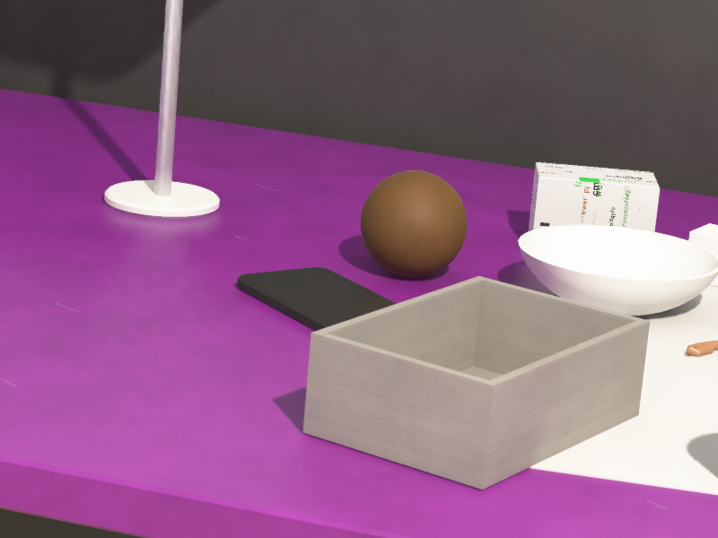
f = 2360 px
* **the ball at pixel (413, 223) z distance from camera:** 1.56 m
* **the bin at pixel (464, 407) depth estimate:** 1.22 m
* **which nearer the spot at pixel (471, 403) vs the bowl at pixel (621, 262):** the spot at pixel (471, 403)
